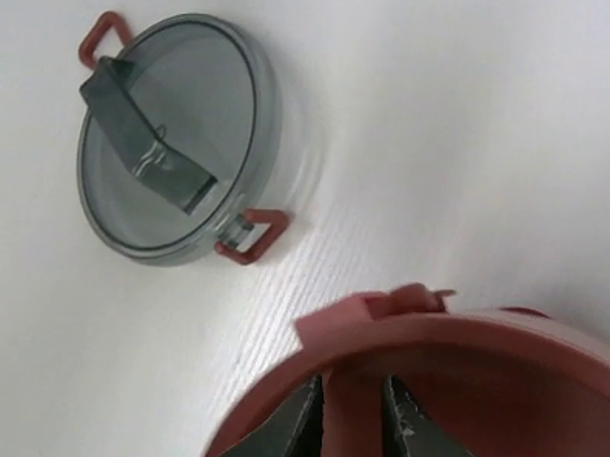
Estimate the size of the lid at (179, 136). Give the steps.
Actual span: about 13.9 cm
Edge pixels: (177, 262), (181, 16)
Apparent span = sqrt((181 - 177)^2 + (262 - 16)^2) = 246 px
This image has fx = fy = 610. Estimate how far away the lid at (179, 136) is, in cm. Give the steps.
Depth = focal length * actual span / apparent span = 610 * 13.9 / 246 = 34.5 cm
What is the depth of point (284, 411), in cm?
12.0
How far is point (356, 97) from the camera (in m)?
0.32
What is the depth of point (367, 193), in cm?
32.1
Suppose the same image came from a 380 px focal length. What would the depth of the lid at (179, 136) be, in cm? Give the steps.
Depth = focal length * actual span / apparent span = 380 * 13.9 / 246 = 21.5 cm
